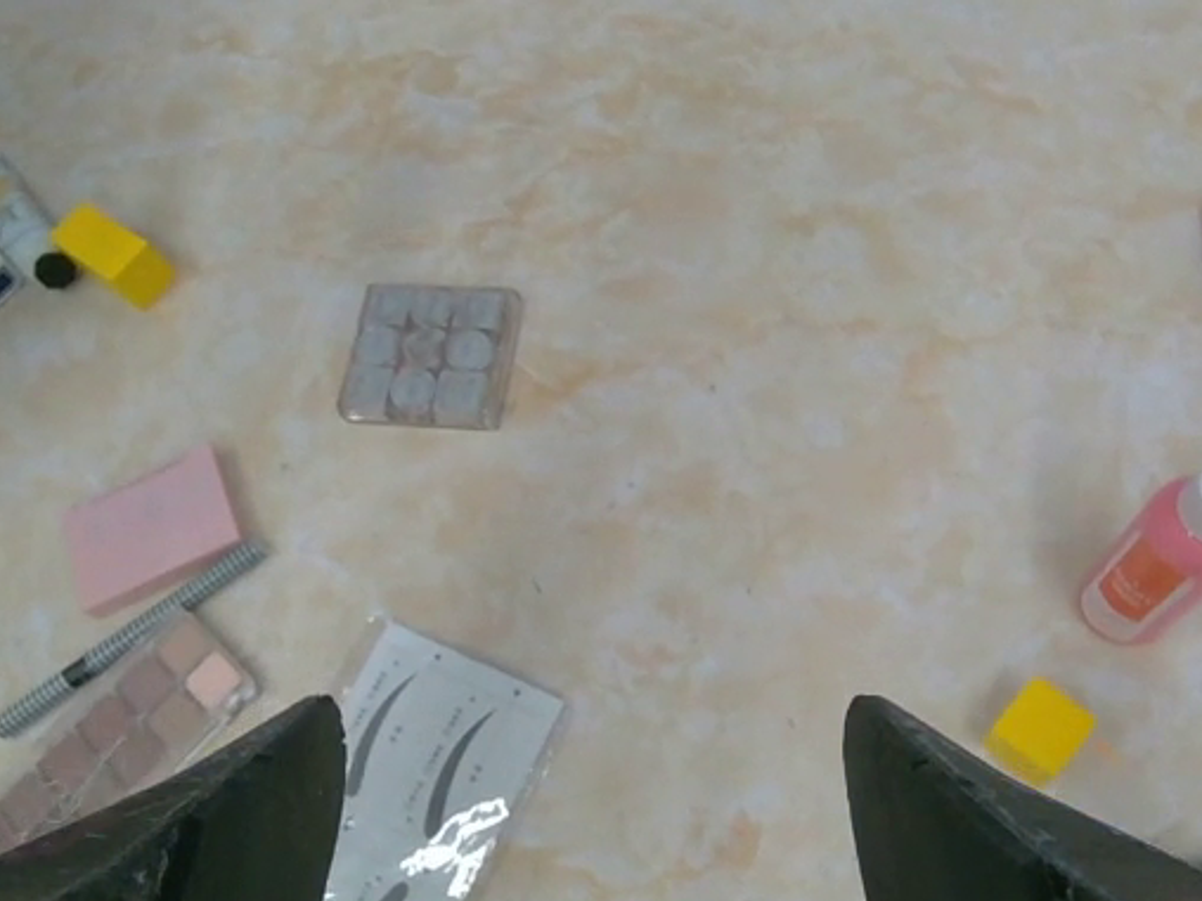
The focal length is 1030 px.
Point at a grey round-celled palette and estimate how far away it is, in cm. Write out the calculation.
Position in the image: (434, 332)
Endpoints: (354, 351), (512, 360)
Size in the image = sqrt((512 - 354)^2 + (360 - 351)^2) = 158 px
True size ≈ 7.1 cm
Distance = focal length * true size / size in the image = 1030 * 7.1 / 158 = 46.3 cm
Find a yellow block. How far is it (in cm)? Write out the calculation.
Position in the image: (114, 254)
Endpoints: (65, 218), (164, 291)
Size in the image = sqrt((164 - 65)^2 + (291 - 218)^2) = 123 px
True size ≈ 5.7 cm
Distance = focal length * true size / size in the image = 1030 * 5.7 / 123 = 47.7 cm
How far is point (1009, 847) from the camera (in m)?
0.090
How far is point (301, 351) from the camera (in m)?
0.466
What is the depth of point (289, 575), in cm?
42.7
